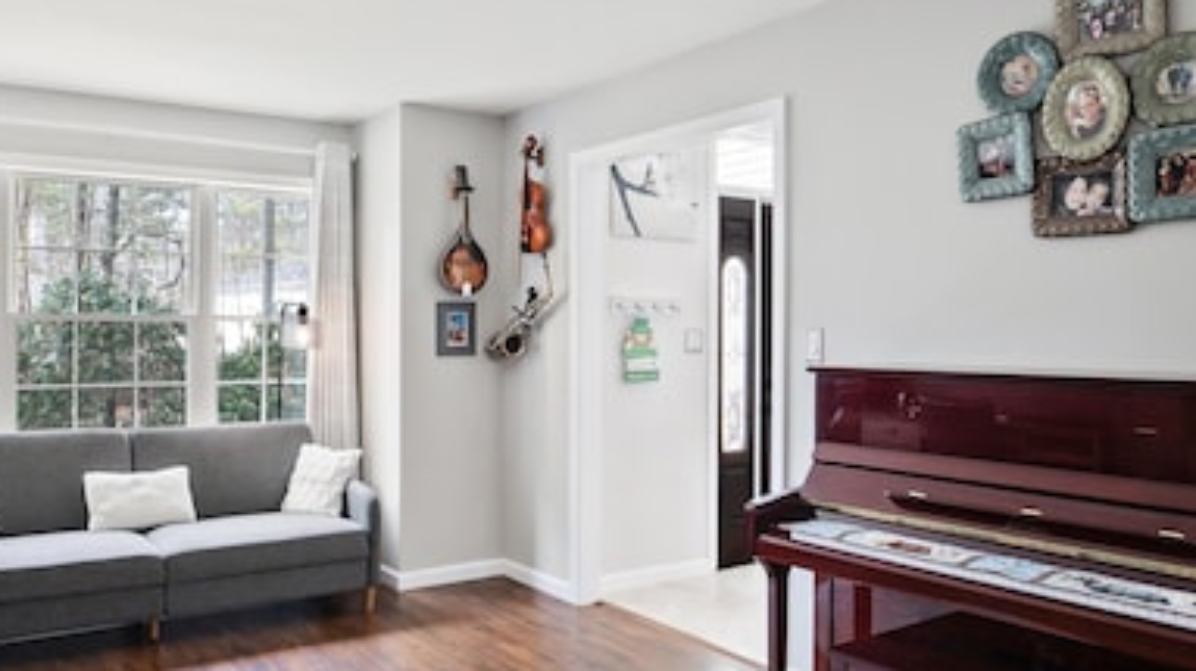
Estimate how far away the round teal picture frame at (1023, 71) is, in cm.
306.2
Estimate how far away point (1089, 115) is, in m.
2.877
